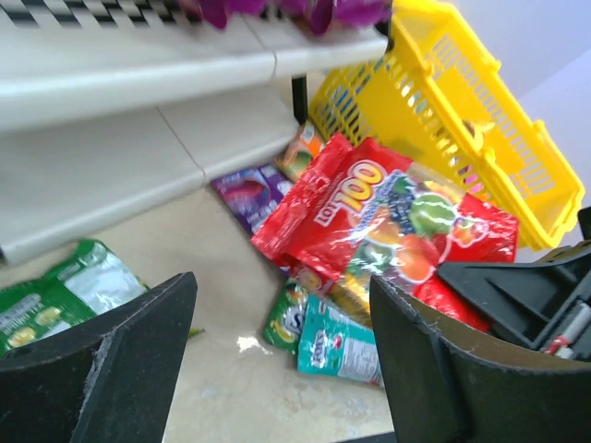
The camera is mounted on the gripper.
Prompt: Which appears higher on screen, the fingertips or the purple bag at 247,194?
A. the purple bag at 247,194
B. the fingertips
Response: A.

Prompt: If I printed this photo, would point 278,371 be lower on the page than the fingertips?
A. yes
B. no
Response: A.

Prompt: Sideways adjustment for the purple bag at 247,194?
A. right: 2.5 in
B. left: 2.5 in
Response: B.

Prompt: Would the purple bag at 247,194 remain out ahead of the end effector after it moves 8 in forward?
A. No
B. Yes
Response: B.

